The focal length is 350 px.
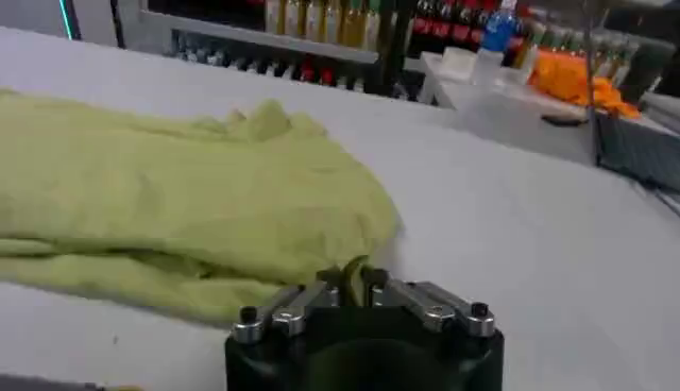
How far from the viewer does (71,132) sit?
382 millimetres

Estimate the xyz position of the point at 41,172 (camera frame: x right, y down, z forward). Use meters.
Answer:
(-0.273, -0.027, 0.314)

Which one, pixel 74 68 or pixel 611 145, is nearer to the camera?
pixel 74 68

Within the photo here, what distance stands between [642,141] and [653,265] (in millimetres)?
479

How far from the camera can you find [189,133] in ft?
1.380

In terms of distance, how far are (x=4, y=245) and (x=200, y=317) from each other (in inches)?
5.93

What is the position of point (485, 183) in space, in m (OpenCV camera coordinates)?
(0.187, -0.025, 0.466)

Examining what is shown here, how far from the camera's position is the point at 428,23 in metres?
1.277

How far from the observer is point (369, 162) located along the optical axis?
459 mm

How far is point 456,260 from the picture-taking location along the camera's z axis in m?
0.325

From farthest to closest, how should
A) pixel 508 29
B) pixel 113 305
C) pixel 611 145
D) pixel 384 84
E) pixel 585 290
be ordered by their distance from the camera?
pixel 384 84
pixel 508 29
pixel 611 145
pixel 585 290
pixel 113 305

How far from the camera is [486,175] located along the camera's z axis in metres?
0.485

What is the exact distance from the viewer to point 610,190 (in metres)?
0.516

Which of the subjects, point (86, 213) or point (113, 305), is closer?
point (113, 305)

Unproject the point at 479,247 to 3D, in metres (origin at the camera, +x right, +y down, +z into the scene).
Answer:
(0.134, 0.044, 0.348)

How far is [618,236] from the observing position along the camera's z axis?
411mm

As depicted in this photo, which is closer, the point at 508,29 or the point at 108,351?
the point at 108,351

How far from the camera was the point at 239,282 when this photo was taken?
0.846 ft

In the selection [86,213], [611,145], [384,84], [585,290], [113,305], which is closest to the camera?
[113,305]

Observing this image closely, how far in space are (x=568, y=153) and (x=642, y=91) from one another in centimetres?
104.8

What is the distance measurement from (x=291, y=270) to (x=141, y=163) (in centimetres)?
20.2

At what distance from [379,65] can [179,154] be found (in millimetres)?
1074

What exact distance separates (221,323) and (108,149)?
0.250m
